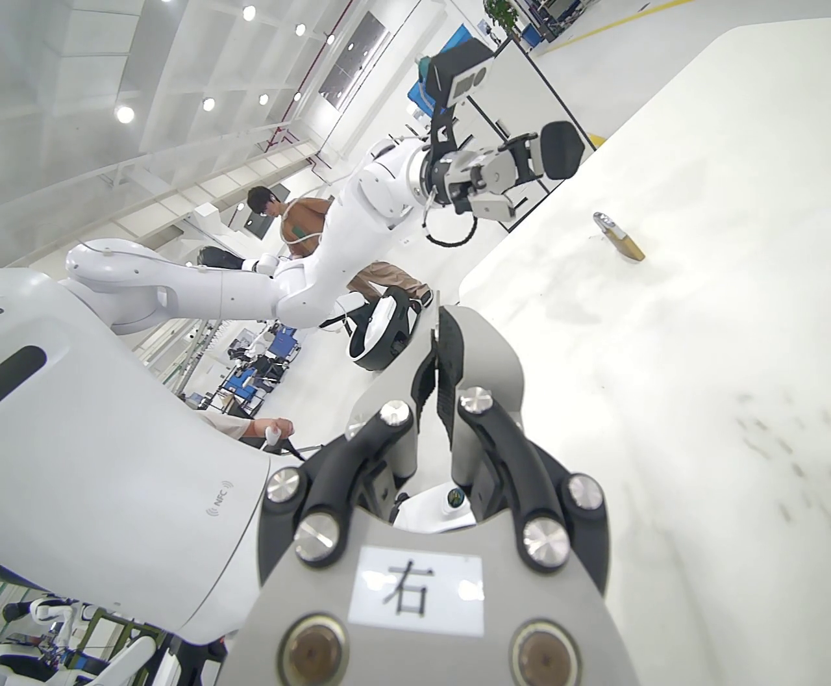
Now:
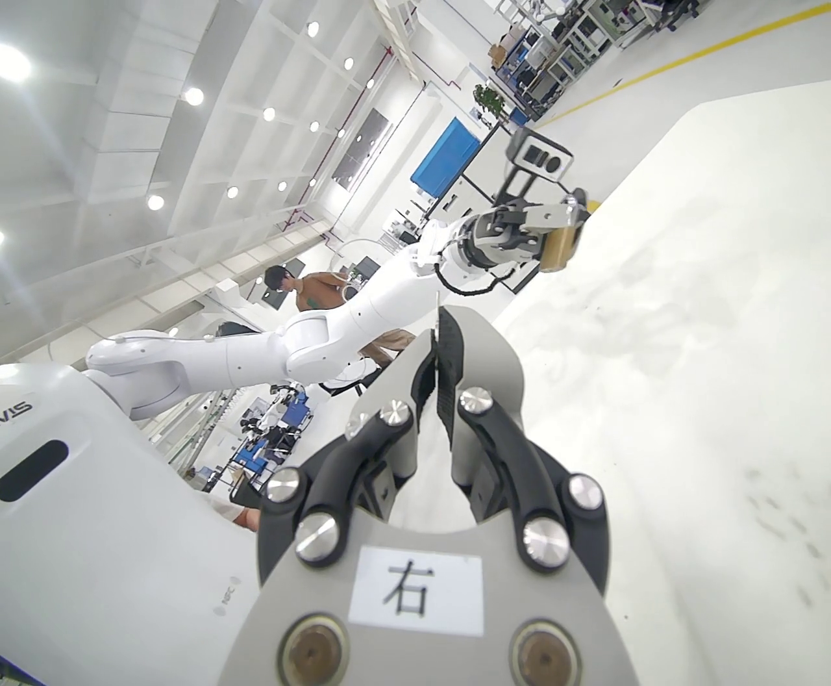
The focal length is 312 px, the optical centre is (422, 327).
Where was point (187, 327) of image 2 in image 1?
[168, 253]
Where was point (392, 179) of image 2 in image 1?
[387, 98]
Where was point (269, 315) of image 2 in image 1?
[252, 244]
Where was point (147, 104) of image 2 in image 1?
[113, 1]
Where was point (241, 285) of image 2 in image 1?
[221, 210]
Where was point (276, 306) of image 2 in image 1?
[260, 236]
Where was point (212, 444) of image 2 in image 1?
[201, 371]
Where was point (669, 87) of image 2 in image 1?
[696, 20]
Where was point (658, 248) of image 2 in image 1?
[672, 183]
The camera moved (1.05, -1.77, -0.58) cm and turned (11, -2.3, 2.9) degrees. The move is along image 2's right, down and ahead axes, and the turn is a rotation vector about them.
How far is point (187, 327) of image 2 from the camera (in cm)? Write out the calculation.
Match in image 1: (168, 253)
Lens distortion: too large to triangulate
Estimated depth ≈ 502.8 cm
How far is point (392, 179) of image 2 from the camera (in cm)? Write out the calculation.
Match in image 1: (387, 98)
Lens distortion: small
With the camera's turn undone = (387, 98) rotated by (-11, 2.3, -2.9) degrees = (394, 182)
Shift in y = 182 - 179 = 3 px, too small to triangulate
Estimated depth ≈ 627.0 cm
